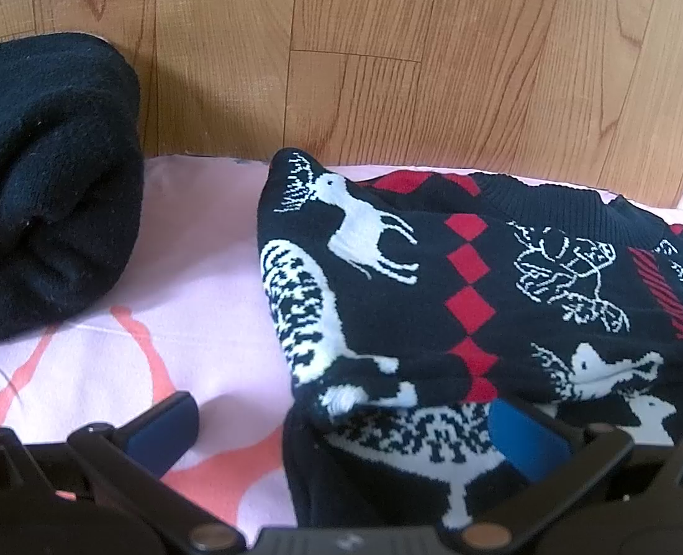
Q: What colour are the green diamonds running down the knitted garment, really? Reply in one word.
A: Red
Q: Calculate the distance from the pink bedsheet at (189, 299) to point (474, 506). Use inches. Reply in plain English.
A: Approximately 5.4 in.
Q: Point (451, 110) is how far from the camera, in inches? Reply in plain English.
A: The depth is 12.1 in.
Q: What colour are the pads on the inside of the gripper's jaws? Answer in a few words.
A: Dark blue
Q: Depth of the dark knit sweater at (493, 299) from the viewer, in inches? Reply in plain English.
A: It's about 7.7 in away.
Q: Does the spot at (400, 1) appear deeper in the image than the pink bedsheet at (189, 299)? Write 1 for yes and 0 for no.
A: 1
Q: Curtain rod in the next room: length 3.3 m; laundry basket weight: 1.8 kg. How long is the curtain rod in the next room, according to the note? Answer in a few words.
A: 3.3 m
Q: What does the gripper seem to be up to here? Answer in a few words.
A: Folding or handling clothes
